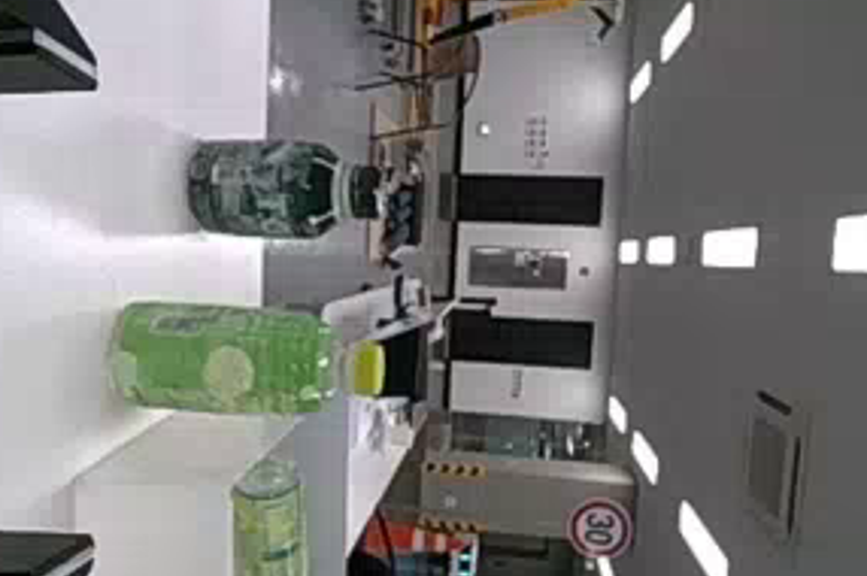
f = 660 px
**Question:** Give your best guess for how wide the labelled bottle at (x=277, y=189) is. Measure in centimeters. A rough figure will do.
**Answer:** The labelled bottle at (x=277, y=189): about 6 centimeters.

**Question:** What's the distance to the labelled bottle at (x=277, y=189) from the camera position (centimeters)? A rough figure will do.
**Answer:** Its depth is about 43 centimeters.

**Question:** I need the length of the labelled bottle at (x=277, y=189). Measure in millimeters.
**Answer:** Maybe 127 millimeters.

